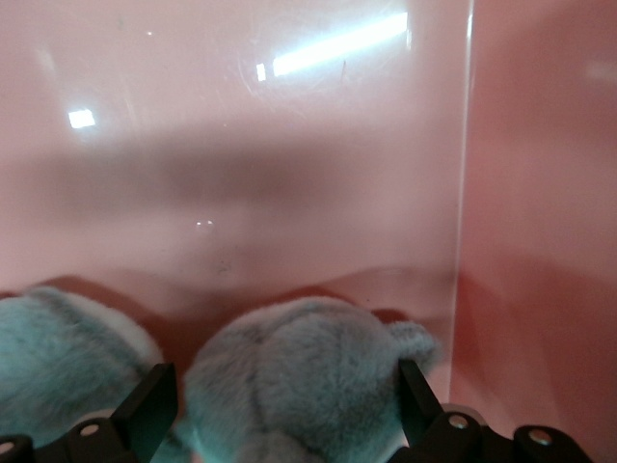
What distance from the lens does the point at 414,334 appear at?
0.159 m

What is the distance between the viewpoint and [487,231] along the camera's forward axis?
13.6 centimetres

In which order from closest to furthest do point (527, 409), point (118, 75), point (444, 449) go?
point (444, 449), point (527, 409), point (118, 75)

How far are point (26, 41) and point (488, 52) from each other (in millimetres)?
167

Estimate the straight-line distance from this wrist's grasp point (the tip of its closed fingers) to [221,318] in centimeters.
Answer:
3.9

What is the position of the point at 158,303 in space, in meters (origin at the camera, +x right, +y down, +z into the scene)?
(-0.072, 0.033, 0.175)

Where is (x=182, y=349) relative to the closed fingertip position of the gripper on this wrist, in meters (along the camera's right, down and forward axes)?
(-0.052, -0.002, 0.019)

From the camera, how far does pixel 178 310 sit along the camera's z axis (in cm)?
17.6

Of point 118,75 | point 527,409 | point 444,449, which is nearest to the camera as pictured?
point 444,449

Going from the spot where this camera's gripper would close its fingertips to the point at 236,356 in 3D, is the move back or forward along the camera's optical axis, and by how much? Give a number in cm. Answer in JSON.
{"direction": "back", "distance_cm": 2.0}

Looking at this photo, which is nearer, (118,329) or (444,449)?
(444,449)

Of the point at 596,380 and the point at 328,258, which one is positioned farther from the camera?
the point at 328,258

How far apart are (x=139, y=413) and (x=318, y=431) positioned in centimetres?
5.8

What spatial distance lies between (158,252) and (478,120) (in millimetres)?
142

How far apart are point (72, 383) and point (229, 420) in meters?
0.062

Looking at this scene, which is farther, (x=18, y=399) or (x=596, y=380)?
(x=18, y=399)

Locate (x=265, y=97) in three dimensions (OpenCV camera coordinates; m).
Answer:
(-0.017, -0.052, 0.144)

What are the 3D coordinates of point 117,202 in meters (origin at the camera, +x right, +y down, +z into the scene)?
(-0.083, -0.013, 0.159)

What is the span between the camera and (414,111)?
0.145 meters

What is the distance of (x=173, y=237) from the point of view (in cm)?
16.4

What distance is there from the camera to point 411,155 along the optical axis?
0.150 metres

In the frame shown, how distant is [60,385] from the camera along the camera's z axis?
0.447 feet

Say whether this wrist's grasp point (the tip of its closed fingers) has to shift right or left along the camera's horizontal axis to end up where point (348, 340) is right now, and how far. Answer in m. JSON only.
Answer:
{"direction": "right", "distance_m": 0.025}

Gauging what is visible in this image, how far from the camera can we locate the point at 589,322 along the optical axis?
9.3 centimetres

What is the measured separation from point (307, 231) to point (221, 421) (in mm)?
80

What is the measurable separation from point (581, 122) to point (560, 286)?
0.043 metres

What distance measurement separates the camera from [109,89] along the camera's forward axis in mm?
144
